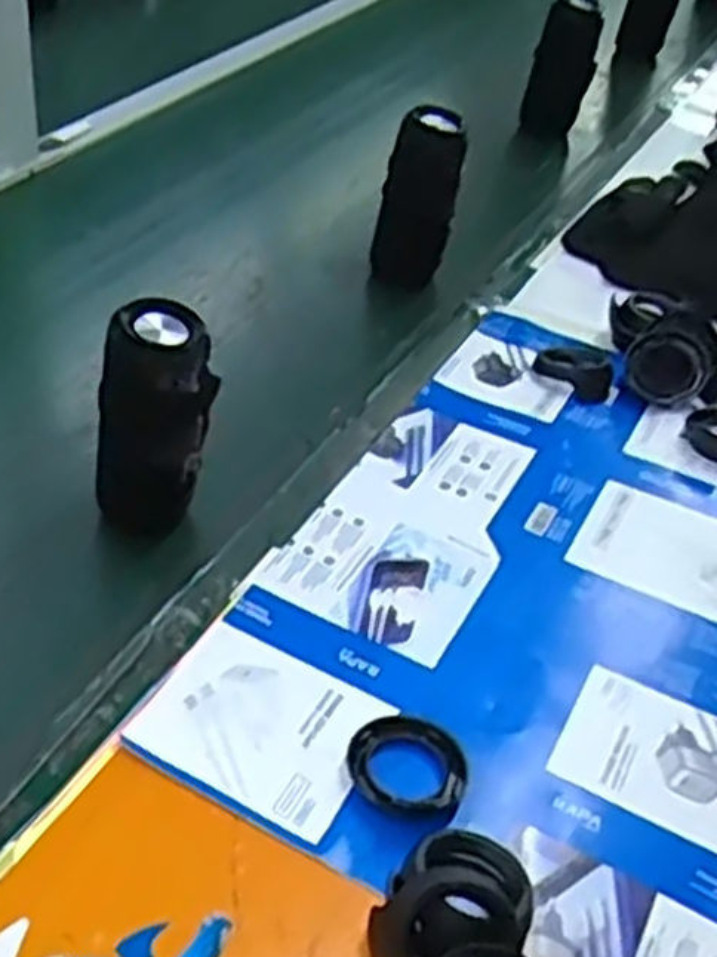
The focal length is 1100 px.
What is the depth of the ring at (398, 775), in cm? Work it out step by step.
Opposite edges: (346, 765), (467, 765)
Real size ≈ 6.3 cm
Size in pixels = 467 - 346 = 121 px
Distance = focal length * real size / size in pixels = 1100 * 6.3 / 121 = 57.3 cm
